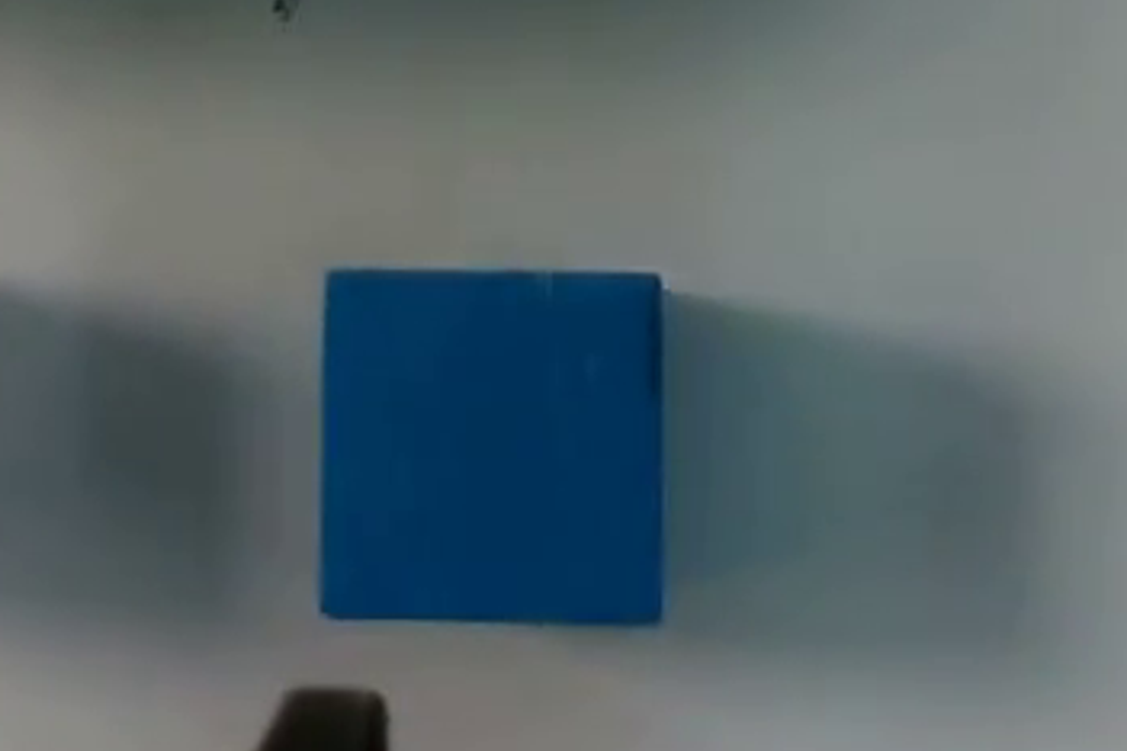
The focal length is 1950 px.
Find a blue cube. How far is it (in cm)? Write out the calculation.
Position in the image: (496, 441)
Edge pixels: (490, 620), (495, 270)
Size in pixels = √((495 − 490)² + (620 − 270)²) = 350 px
Real size ≈ 5.0 cm
Depth = focal length × real size ÷ size in pixels = 1950 × 5.0 ÷ 350 = 27.9 cm
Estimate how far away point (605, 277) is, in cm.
27.9
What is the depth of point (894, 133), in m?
0.327
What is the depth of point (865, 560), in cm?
32.3
